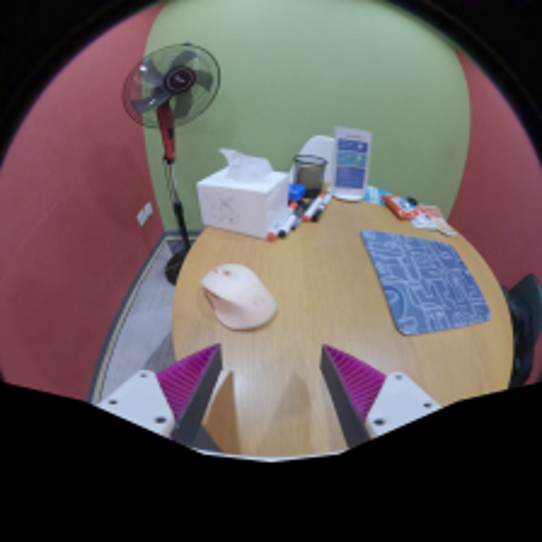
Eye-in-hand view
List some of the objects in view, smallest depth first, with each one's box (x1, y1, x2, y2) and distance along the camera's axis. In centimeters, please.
beige computer mouse: [201, 264, 276, 329], 23.6 cm
blue mouse pad: [361, 230, 491, 334], 30.3 cm
white tissue box: [196, 167, 288, 240], 34.9 cm
whiteboard marker: [302, 194, 324, 223], 43.8 cm
blue whiteboard eraser: [288, 184, 305, 201], 45.5 cm
black mesh pen holder: [293, 155, 327, 198], 46.6 cm
red snack packet: [382, 194, 419, 220], 48.4 cm
red snack packet: [416, 206, 443, 218], 52.1 cm
white chair: [298, 136, 334, 184], 91.3 cm

